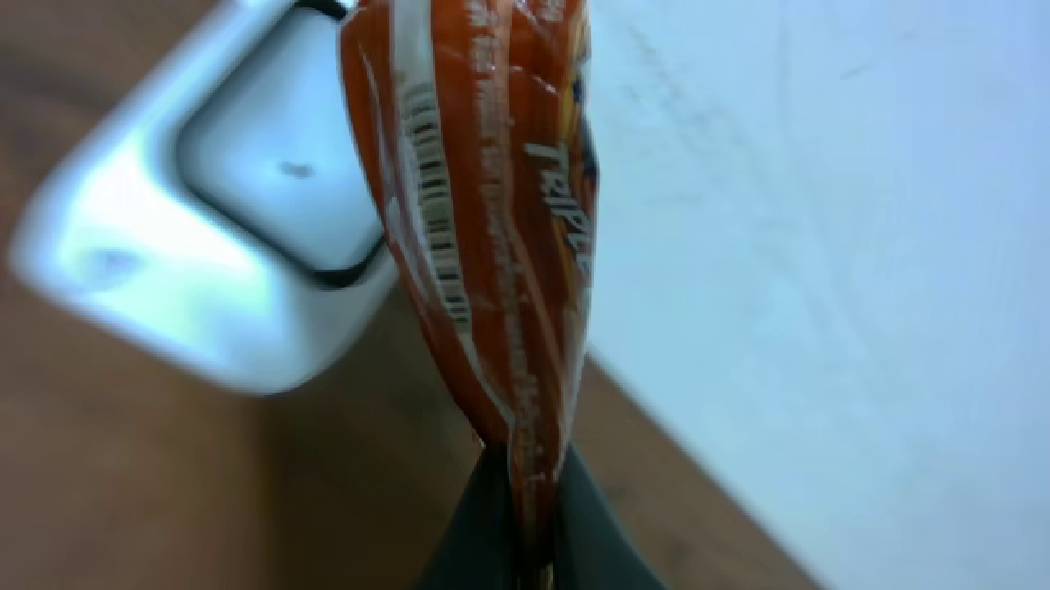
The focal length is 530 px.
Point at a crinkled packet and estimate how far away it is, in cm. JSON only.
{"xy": [465, 68], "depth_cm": 6.7}
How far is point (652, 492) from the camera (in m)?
0.371
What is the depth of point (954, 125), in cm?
18.8
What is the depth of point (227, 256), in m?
0.155
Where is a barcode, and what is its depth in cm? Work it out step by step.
Pixel: (420, 117)
Edges: (415, 85), (452, 322)
Size in pixels = sqrt((452 - 415)^2 + (322 - 85)^2) = 240 px
Actual size ≈ 3.2 cm
Distance from the camera = focal length * actual size / size in pixels = 530 * 3.2 / 240 = 7.1 cm
